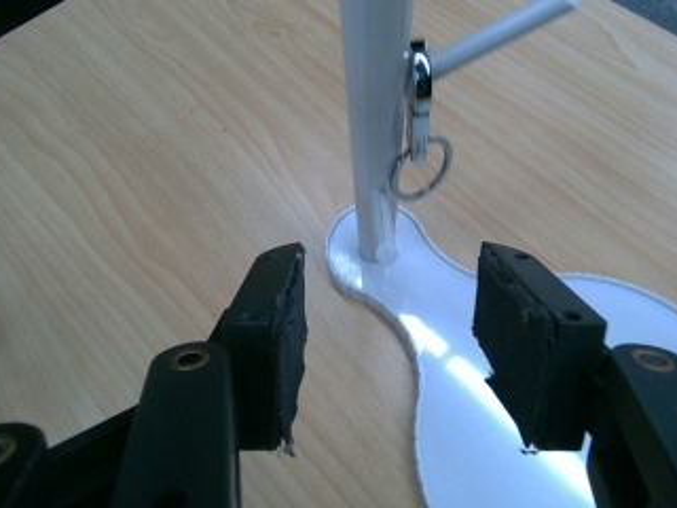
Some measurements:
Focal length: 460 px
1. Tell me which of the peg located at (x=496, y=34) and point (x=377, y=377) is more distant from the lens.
point (x=377, y=377)
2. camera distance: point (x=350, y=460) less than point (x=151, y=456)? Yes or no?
No.
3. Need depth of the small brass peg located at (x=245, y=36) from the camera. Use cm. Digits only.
Not in frame.
